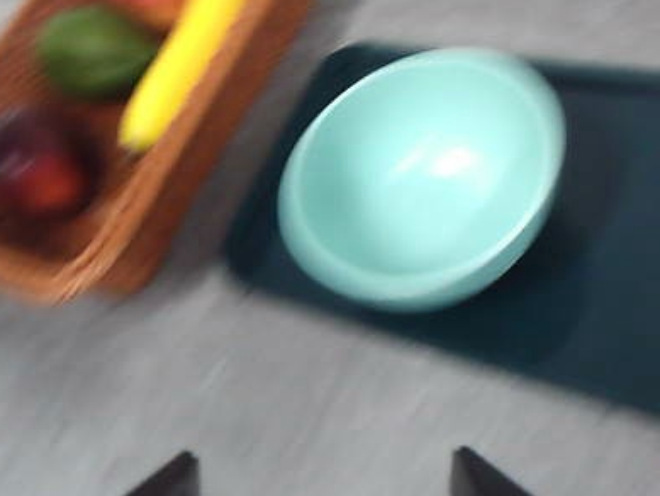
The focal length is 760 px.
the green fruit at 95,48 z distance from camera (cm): 46.7
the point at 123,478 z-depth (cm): 37.8
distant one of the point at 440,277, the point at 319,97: point at 319,97
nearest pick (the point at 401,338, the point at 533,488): point at 533,488
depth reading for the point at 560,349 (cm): 32.6
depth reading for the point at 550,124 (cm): 31.3
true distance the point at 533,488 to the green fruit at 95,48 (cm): 35.0
